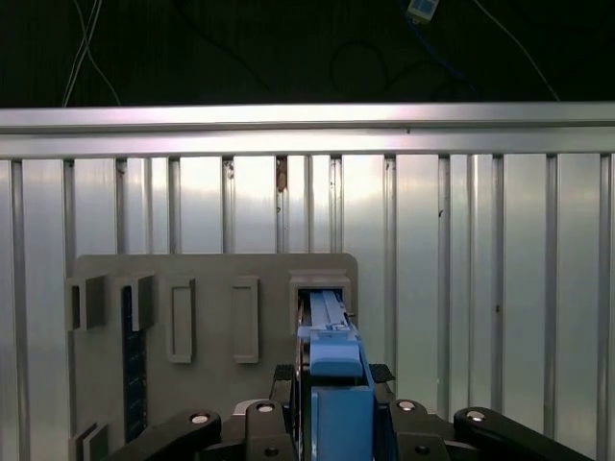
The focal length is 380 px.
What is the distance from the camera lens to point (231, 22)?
108.1cm

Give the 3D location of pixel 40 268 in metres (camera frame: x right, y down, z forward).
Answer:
(-0.198, 0.025, 0.282)

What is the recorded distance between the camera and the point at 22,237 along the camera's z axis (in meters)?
0.283

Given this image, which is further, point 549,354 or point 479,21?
point 479,21

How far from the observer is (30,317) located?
0.929 feet

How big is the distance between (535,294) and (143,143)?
0.309 metres

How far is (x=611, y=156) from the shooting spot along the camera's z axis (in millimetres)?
275

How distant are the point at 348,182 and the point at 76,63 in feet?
3.824

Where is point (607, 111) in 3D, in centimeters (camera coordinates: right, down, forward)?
(21.7, -8.8, 27.1)

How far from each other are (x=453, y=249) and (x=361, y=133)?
108 mm

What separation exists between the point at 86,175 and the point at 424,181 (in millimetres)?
249

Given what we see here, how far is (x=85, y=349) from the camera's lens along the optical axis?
0.908ft

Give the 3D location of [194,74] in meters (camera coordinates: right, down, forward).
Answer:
(-0.317, -0.460, 1.088)

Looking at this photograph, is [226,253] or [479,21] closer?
[226,253]

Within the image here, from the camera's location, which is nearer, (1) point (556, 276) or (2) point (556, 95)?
(1) point (556, 276)

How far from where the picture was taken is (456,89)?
1.076 metres

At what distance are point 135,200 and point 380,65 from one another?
97.8cm

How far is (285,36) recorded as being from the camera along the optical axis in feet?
3.541

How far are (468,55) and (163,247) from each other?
3.623 feet

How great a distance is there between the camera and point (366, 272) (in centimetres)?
28.0

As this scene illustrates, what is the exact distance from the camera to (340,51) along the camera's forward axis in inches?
42.46
